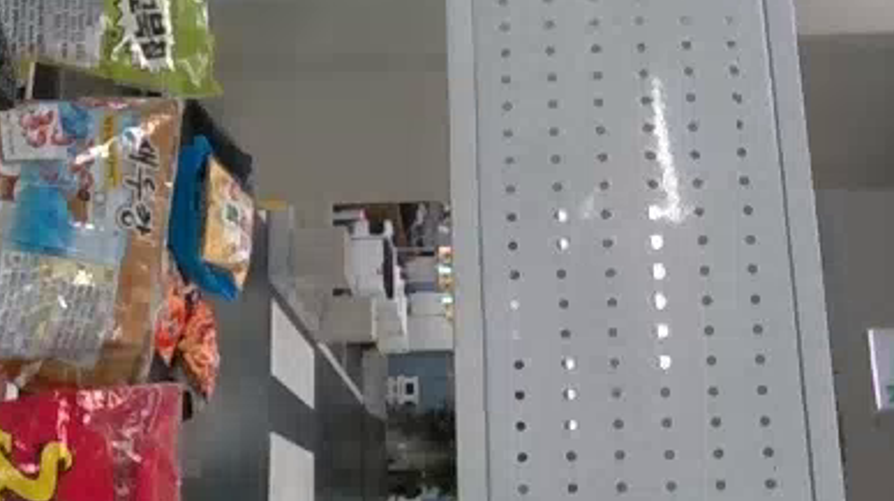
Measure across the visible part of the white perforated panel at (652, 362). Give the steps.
Real span ≈ 18.8 cm
Edge pixels: (456, 369), (830, 357)
Apparent span = √((830 - 456)² + (369 - 357)²) = 374 px
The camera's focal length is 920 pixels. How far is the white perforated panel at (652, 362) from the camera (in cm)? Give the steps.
Distance = focal length · real span / apparent span = 920 · 18.8 / 374 = 46.2 cm
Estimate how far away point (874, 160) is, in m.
2.145
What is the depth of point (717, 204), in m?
0.474
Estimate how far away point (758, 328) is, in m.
0.462
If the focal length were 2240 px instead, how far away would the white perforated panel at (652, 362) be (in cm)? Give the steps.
Distance = focal length · real span / apparent span = 2240 · 18.8 / 374 = 112.6 cm
